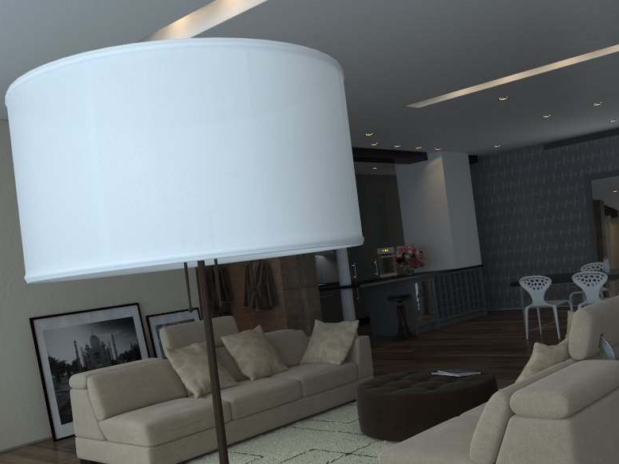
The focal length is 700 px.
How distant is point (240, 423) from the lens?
5352 mm

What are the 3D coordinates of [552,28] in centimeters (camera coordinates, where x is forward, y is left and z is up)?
(579, -199, 166)

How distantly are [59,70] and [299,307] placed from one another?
829 cm

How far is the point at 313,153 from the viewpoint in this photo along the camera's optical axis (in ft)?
4.18

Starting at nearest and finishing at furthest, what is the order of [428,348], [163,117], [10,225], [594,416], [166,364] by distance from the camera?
1. [163,117]
2. [594,416]
3. [166,364]
4. [10,225]
5. [428,348]

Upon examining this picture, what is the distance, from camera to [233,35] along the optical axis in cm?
501

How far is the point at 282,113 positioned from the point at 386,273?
1338 centimetres

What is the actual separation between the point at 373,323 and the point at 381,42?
686 cm

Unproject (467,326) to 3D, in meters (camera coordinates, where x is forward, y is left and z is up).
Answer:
(11.49, -2.59, -1.55)

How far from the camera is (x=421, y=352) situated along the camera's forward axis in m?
9.16

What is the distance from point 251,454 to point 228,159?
420 cm

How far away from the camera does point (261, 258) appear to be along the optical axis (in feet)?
5.97

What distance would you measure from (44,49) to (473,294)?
9.44 meters

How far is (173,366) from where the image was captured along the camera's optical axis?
5593 millimetres

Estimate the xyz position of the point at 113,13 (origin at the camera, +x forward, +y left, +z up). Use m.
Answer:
(4.35, 1.20, 1.34)

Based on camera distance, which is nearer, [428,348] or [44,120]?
[44,120]

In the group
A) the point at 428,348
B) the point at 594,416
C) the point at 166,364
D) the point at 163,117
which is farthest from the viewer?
the point at 428,348

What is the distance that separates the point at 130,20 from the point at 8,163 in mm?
2730

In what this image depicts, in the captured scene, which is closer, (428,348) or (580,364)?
(580,364)

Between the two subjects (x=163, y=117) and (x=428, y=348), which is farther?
(x=428, y=348)

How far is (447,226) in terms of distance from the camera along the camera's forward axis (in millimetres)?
12242

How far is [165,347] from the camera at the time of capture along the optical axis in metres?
5.84

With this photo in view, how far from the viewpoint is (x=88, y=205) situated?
118 cm
